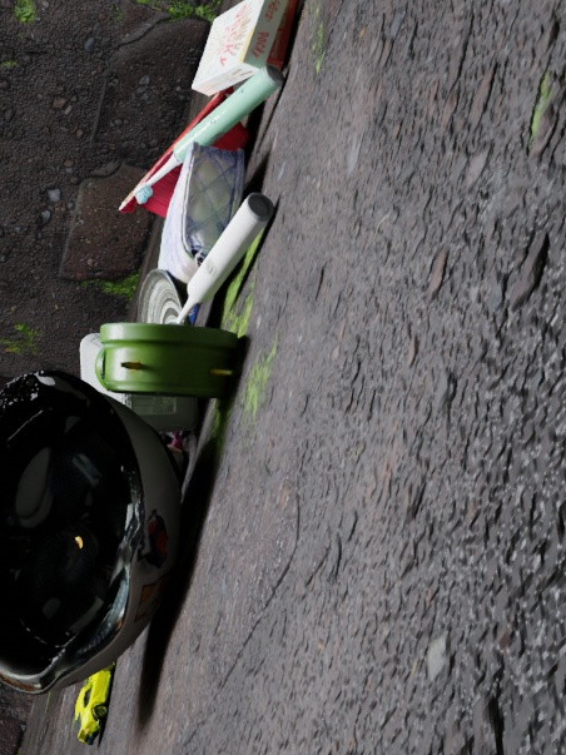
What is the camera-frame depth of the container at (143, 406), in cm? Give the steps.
Edge pixels: (79, 349), (197, 428)
Actual span across the line of sight ≈ 14.0 cm
Apparent span = √((197 − 79)² + (428 − 349)²) = 142 px
Focal length ≈ 1150 px
Distance = focal length × actual span ÷ apparent span = 1150 × 14.0 ÷ 142 = 113.4 cm
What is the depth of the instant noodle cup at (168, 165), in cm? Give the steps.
Edge pixels: (234, 87), (125, 213)
Actual span across the line of sight ≈ 19.4 cm
Apparent span = √((234 − 125)² + (213 − 87)²) = 167 px
Distance = focal length × actual span ÷ apparent span = 1150 × 19.4 ÷ 167 = 133.6 cm
